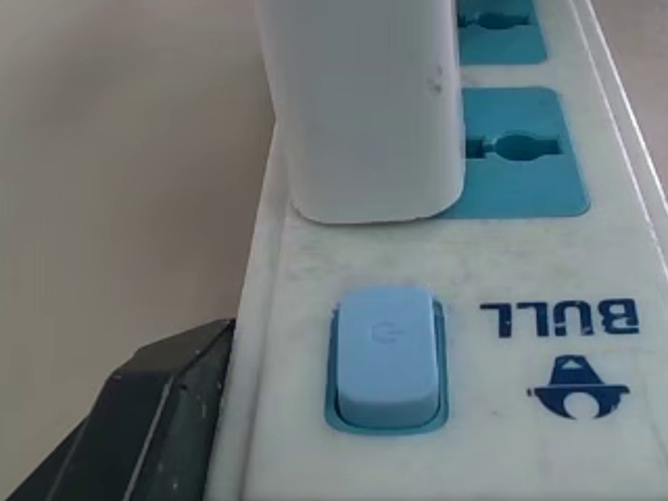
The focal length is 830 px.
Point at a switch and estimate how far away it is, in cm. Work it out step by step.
Location: (385, 372)
Opposite edges: (337, 358), (437, 358)
Apparent size = 437 − 337 = 100 px
Actual size ≈ 1.1 cm
Distance from the camera = focal length × actual size ÷ apparent size = 830 × 1.1 ÷ 100 = 9.1 cm
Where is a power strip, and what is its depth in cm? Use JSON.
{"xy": [589, 476], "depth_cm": 7.9}
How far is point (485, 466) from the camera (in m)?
0.081
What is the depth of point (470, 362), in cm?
9.1
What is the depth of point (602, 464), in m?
0.080
